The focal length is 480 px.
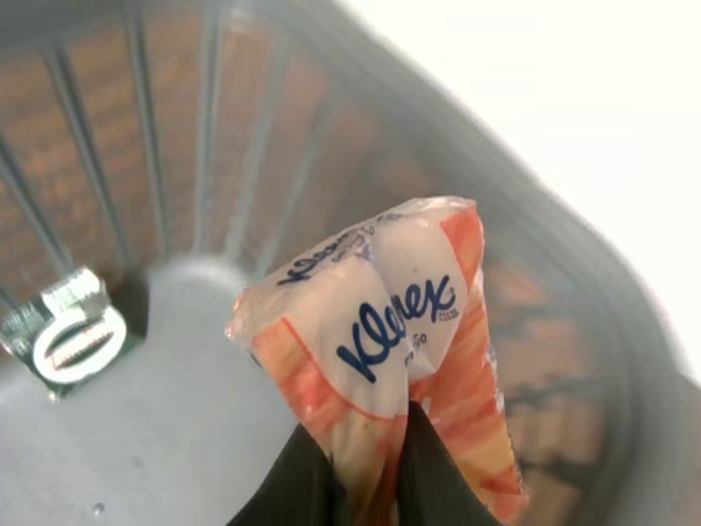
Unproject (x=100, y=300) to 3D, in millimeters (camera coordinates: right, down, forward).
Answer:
(-161, 24, 304)

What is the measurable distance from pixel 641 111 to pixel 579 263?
0.30 meters

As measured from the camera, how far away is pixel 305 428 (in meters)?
0.08

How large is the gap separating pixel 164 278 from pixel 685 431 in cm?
34.4

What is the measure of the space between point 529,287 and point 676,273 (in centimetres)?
37.0

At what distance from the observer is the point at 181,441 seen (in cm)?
33.3

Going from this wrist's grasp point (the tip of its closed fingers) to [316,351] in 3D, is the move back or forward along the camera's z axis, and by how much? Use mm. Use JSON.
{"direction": "back", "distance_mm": 21}

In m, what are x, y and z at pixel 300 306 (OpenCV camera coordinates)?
(-0.008, 0.007, 0.076)

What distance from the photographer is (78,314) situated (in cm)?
29.7

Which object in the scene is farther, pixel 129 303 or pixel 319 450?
pixel 129 303

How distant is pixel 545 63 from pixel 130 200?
0.38 metres

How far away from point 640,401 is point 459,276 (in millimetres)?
135

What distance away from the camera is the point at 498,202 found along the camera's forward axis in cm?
20.3

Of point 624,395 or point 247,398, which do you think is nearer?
point 624,395

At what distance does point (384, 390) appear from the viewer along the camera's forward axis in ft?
0.26

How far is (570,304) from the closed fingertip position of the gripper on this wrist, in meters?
0.14

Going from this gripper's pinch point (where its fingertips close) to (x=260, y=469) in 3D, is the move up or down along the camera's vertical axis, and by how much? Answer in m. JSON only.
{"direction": "down", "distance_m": 0.113}

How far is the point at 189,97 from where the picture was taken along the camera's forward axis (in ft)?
0.84

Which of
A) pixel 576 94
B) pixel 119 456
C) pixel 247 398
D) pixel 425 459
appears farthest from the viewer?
pixel 576 94

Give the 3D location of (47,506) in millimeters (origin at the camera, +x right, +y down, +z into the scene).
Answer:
(-191, 153, 297)

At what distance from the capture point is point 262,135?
0.887ft

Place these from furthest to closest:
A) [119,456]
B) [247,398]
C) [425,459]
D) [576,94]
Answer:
[576,94]
[247,398]
[119,456]
[425,459]

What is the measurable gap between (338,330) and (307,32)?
18.3cm

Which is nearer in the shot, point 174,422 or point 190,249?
point 174,422

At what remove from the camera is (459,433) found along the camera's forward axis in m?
0.11

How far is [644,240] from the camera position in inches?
18.87

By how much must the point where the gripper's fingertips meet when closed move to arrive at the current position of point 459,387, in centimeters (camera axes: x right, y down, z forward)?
(2.4, -0.6, 1.1)
